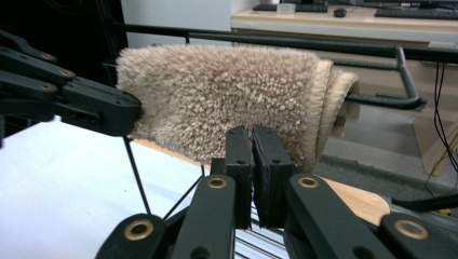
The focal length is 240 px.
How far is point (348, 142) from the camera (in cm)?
152.5
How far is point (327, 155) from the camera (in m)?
1.42
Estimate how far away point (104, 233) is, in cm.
34.4
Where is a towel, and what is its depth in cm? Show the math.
Location: (209, 89)
Edge pixels: (133, 94), (336, 114)
Apparent size = sqrt((336 - 133)^2 + (114 - 94)^2) = 204 px
Physical size: about 12.9 cm
Depth = focal length * physical size / apparent size = 240 * 12.9 / 204 = 15.2 cm
